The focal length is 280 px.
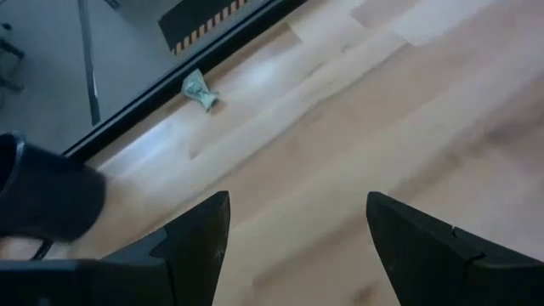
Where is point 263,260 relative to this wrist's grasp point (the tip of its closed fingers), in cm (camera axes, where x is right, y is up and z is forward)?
(-2.1, -7.8, 14.6)

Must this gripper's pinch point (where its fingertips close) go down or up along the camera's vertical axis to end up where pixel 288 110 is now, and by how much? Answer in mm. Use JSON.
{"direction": "up", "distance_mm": 72}

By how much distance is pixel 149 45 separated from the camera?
1.897 metres

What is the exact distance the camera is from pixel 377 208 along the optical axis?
0.316ft

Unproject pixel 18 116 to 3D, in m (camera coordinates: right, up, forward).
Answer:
(-1.886, 0.287, 2.005)

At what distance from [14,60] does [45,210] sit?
3126mm

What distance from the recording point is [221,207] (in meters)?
0.091

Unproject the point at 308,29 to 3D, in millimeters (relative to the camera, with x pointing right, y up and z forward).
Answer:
(46, 169, 366)

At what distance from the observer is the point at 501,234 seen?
8.29 inches

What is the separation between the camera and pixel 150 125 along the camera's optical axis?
0.376 m

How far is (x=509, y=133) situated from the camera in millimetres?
240

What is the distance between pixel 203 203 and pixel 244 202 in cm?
19.7

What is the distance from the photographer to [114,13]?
225.4cm

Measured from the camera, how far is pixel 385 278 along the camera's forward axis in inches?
8.69

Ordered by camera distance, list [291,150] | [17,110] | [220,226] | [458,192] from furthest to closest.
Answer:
[17,110] → [291,150] → [458,192] → [220,226]

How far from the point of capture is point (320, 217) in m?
0.257

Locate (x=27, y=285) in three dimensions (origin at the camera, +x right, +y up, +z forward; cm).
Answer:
(-3.2, -1.7, 3.5)

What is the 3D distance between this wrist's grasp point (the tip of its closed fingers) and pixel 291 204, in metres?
0.164

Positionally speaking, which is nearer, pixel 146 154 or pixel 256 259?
pixel 256 259

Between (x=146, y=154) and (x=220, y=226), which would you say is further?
(x=146, y=154)

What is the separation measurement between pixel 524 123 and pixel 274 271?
0.258 m

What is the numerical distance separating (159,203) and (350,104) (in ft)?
0.799

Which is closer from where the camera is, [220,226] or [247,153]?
[220,226]

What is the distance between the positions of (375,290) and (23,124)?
8.424ft

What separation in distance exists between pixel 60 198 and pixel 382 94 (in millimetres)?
350

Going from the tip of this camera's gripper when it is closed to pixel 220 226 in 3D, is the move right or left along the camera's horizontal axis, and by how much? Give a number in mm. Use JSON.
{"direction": "left", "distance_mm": 28}

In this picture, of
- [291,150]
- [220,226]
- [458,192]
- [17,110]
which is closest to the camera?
[220,226]
